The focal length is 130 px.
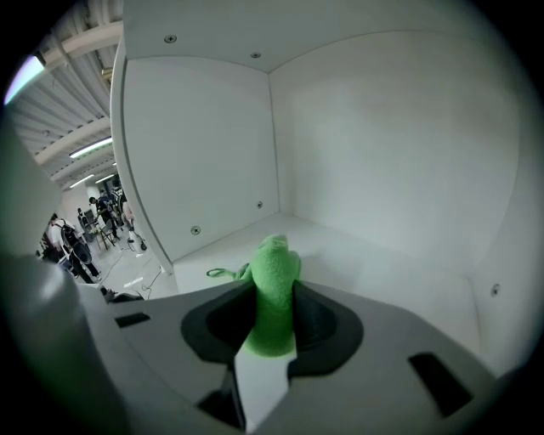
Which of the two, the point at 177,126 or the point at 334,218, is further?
the point at 334,218

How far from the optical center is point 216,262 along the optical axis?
0.17m

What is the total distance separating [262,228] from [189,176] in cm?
15.4

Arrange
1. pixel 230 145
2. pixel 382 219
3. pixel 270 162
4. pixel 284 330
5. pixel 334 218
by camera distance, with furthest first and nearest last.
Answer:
pixel 270 162
pixel 334 218
pixel 230 145
pixel 382 219
pixel 284 330

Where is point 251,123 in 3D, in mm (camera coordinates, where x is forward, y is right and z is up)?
(197, -40, 166)

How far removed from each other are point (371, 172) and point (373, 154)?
0.03 m

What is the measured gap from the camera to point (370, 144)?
0.13 meters

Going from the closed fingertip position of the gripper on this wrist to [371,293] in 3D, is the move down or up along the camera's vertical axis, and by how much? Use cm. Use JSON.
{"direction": "down", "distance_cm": 3.1}

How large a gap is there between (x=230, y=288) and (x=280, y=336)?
5.8 cm

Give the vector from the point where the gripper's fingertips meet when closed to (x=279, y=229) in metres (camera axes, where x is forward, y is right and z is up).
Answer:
(0.133, 0.017, 0.030)

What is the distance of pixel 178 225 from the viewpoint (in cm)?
16.4

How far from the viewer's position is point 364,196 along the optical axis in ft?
0.53

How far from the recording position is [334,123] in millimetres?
151

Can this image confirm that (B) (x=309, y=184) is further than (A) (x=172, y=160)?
Yes

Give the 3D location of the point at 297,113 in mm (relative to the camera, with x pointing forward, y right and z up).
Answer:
(183, 41, 178)

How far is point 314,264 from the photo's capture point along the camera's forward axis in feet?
0.53

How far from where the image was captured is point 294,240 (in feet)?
0.69

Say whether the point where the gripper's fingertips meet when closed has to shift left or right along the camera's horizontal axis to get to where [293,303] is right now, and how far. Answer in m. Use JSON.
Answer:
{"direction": "right", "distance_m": 0.023}

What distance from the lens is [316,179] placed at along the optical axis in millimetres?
211

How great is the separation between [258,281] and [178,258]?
16.1 cm

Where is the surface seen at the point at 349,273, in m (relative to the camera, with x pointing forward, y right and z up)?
(0.139, 0.095, -0.070)

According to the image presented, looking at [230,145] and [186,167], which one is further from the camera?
[230,145]

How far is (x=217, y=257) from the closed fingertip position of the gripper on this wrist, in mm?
109

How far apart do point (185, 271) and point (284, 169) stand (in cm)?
25.1

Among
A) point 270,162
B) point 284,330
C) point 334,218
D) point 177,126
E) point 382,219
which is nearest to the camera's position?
point 284,330

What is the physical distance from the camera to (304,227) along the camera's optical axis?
0.24 meters

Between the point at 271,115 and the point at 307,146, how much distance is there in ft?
0.35
